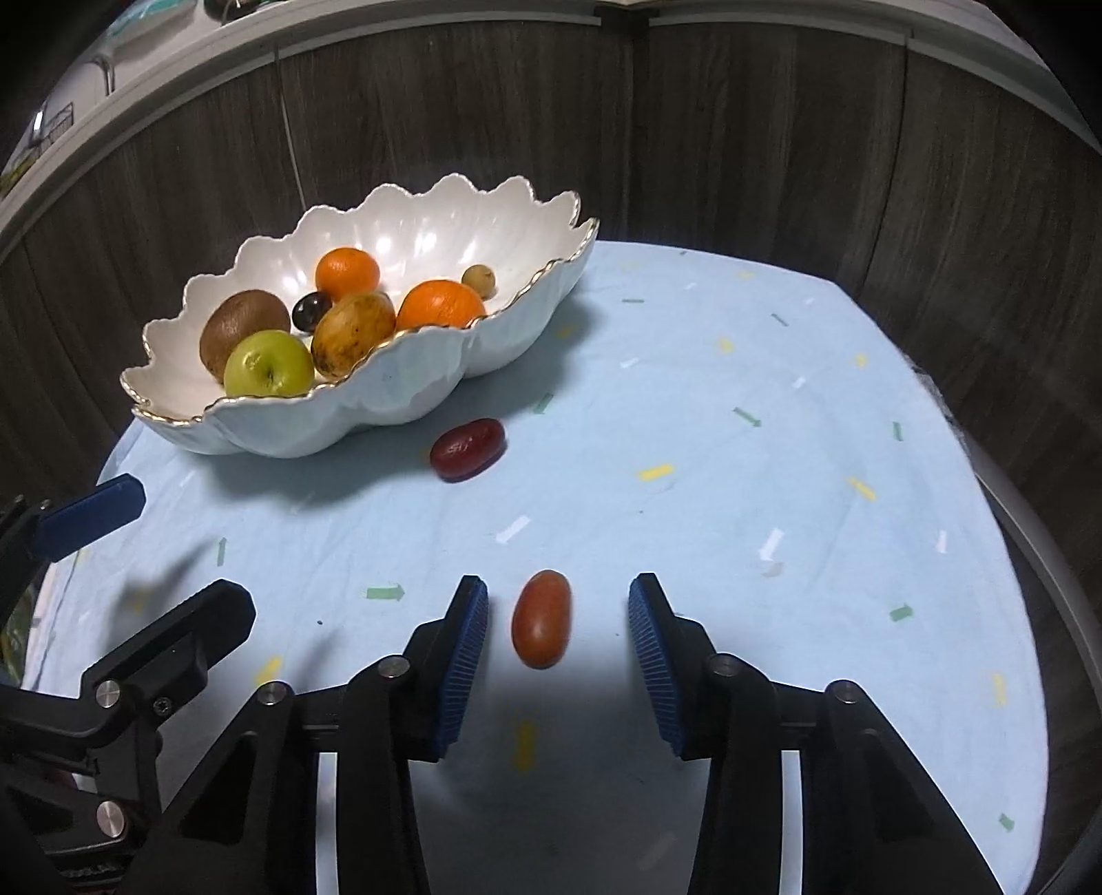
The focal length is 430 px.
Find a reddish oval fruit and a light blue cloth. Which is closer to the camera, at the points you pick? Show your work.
Reddish oval fruit: pixel (541, 617), depth ≈ 11.9 cm
Light blue cloth: pixel (560, 790), depth ≈ 9.4 cm
Compare the depths: 9.4 < 11.9
Closer: light blue cloth
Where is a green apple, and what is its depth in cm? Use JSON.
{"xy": [269, 361], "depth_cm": 15.7}
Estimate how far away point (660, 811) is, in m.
0.088
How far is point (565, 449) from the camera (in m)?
0.177
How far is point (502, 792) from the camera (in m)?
0.094
